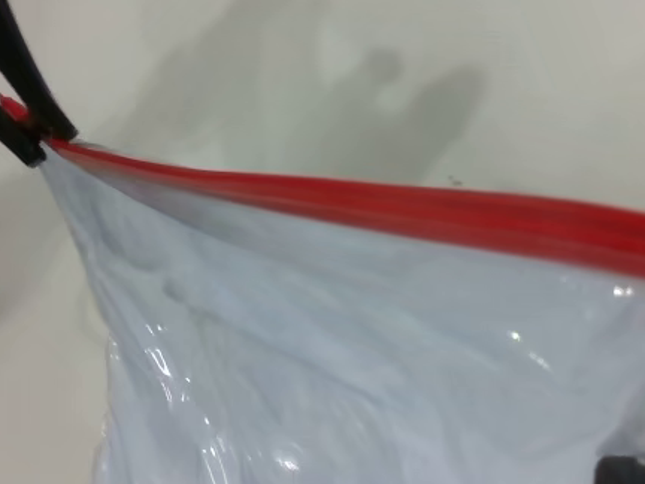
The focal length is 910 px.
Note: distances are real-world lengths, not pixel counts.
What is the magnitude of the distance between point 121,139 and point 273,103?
11.6 cm

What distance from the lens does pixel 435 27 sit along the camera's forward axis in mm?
374

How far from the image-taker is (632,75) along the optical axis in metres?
0.30

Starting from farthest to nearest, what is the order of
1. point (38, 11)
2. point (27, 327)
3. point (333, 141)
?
1. point (38, 11)
2. point (27, 327)
3. point (333, 141)

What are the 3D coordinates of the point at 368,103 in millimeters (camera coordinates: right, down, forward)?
(19, -58, 380)

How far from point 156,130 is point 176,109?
0.02m

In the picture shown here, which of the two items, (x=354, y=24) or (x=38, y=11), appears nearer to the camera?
(x=354, y=24)

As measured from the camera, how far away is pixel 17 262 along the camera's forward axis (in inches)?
20.19

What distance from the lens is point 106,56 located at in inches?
21.71

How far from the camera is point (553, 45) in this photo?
0.33 m

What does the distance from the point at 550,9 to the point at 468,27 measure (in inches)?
1.40

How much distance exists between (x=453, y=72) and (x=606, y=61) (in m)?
0.06

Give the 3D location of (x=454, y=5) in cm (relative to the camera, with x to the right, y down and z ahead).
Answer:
(5.4, -9.6, 37.3)

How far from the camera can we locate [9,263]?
1.701 ft

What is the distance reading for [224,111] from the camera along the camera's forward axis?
44.6 centimetres

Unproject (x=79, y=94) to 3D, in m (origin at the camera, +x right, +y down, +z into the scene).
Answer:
(-0.146, -0.089, 0.553)

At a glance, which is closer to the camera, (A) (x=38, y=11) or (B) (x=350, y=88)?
(B) (x=350, y=88)

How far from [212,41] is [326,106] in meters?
0.11

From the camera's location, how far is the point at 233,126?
43.5cm

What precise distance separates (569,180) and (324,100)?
0.443ft

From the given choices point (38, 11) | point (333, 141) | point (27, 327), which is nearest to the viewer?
point (333, 141)

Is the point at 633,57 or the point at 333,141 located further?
the point at 333,141

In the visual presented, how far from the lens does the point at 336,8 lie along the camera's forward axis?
424 mm
